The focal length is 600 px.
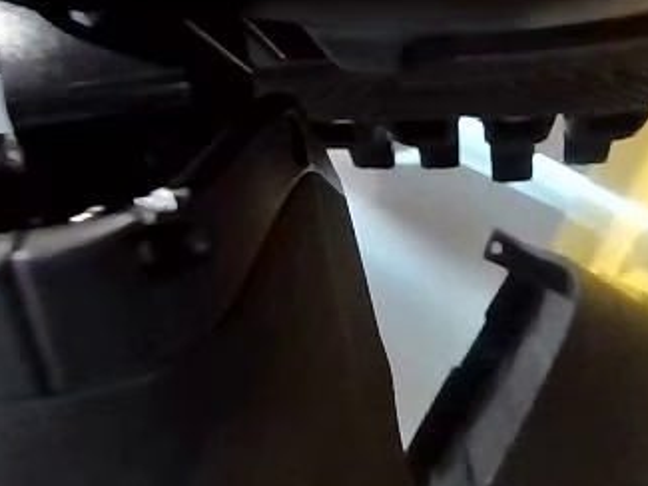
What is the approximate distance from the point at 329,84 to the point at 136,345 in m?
0.043

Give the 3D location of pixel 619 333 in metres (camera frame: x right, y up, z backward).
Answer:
(0.054, -0.017, -0.105)

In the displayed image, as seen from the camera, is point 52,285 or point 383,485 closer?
point 52,285

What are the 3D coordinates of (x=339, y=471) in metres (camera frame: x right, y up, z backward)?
(0.002, -0.026, -0.071)

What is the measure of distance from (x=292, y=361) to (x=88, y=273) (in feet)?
0.073

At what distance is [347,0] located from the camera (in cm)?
5.7

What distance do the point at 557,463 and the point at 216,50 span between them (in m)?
0.085

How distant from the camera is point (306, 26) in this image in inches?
2.53

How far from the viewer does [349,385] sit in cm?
7.2

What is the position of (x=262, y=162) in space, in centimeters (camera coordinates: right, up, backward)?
(-0.6, 0.8, -6.3)

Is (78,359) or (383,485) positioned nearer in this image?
(78,359)

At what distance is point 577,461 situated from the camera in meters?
0.100

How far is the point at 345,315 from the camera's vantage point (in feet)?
0.237

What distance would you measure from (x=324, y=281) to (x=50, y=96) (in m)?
0.034

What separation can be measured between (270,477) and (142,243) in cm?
2.7

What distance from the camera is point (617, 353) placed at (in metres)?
0.104

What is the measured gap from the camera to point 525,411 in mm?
99

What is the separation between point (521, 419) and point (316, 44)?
0.069 meters

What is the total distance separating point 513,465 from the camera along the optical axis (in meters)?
0.098

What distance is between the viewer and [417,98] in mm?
82
